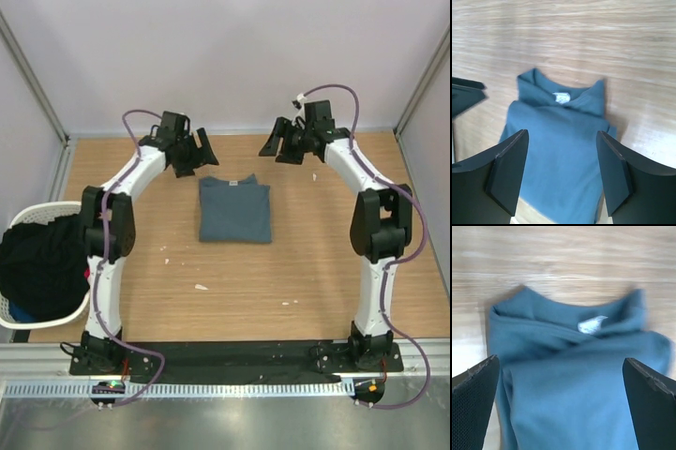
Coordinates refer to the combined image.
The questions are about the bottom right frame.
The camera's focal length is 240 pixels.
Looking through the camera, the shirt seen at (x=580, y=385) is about 22.5 centimetres away.
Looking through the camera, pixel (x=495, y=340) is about 20.5 centimetres away.
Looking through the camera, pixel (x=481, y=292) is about 20.0 centimetres away.
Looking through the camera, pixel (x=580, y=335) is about 24.8 centimetres away.
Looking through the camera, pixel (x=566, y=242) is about 22.5 centimetres away.
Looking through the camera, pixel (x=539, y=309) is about 22.8 centimetres away.
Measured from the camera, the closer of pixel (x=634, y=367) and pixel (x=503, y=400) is pixel (x=634, y=367).
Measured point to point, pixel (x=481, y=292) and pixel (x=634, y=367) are 14.1 centimetres apart.
